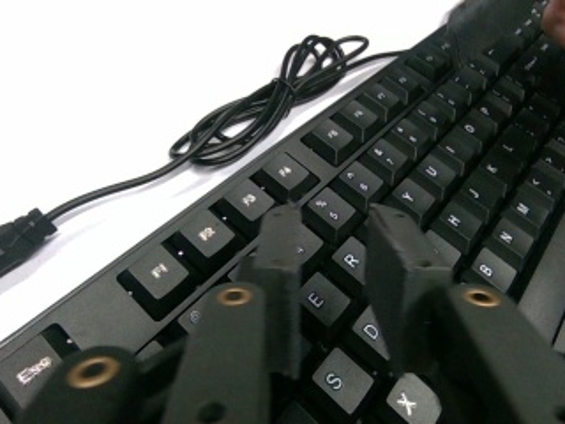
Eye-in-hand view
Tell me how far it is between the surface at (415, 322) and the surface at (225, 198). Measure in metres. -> Approx. 0.079 m
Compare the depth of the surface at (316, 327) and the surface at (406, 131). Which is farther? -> The surface at (406, 131)
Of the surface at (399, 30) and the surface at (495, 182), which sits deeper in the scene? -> The surface at (399, 30)
